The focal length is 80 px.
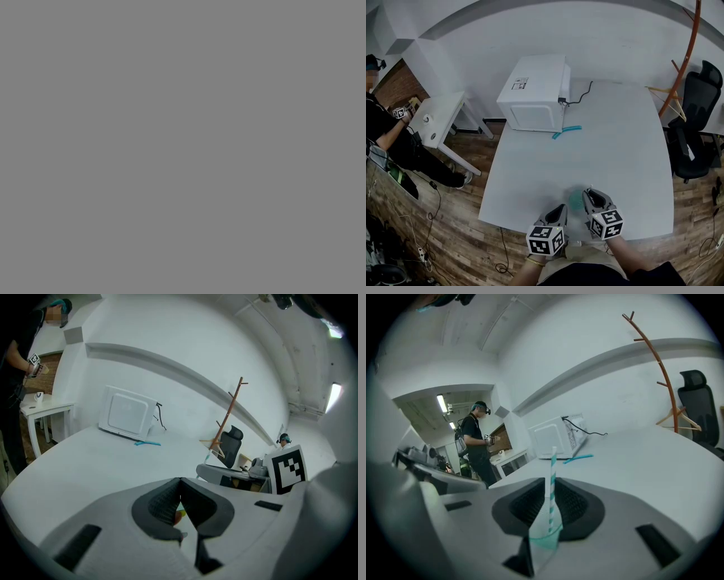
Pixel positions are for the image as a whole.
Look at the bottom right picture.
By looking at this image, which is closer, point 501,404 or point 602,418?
point 602,418

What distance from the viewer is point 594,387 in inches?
28.76

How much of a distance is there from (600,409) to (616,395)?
0.669 ft

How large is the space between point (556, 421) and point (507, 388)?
1.467m

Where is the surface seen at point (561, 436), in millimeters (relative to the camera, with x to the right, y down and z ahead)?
(82, 1, 451)

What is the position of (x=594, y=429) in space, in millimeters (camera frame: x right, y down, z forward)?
(514, -70, 839)

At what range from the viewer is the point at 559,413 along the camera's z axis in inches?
41.57

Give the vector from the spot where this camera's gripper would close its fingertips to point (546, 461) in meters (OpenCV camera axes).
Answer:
(0.004, 0.122, 0.448)

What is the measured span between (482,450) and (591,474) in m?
1.283

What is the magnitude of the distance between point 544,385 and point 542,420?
50.7 centimetres

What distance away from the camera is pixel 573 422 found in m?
0.524

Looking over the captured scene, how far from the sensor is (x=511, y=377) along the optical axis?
4.064 ft

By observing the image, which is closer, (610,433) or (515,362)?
(610,433)

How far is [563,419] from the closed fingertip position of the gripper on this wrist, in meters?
0.368

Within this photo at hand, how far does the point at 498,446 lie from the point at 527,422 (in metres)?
1.905

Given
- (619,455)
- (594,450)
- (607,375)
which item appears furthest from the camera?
(607,375)

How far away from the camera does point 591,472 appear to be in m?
0.293

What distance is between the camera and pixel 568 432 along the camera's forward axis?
1.479 ft

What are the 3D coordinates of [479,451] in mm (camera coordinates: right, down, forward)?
(-916, 218, 967)

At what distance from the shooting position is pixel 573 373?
780mm

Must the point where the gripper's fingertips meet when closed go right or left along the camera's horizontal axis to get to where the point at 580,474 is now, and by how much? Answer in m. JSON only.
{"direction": "right", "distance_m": 0.142}

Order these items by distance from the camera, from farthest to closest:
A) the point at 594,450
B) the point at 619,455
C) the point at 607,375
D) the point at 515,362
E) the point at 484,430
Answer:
the point at 484,430
the point at 515,362
the point at 607,375
the point at 594,450
the point at 619,455

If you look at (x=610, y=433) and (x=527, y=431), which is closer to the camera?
(x=610, y=433)

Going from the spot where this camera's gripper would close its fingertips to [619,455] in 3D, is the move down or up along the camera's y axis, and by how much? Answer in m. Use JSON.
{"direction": "down", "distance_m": 0.038}

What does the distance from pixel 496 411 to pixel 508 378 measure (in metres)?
0.658

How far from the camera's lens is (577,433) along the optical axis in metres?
0.534

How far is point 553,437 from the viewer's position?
18.93 inches
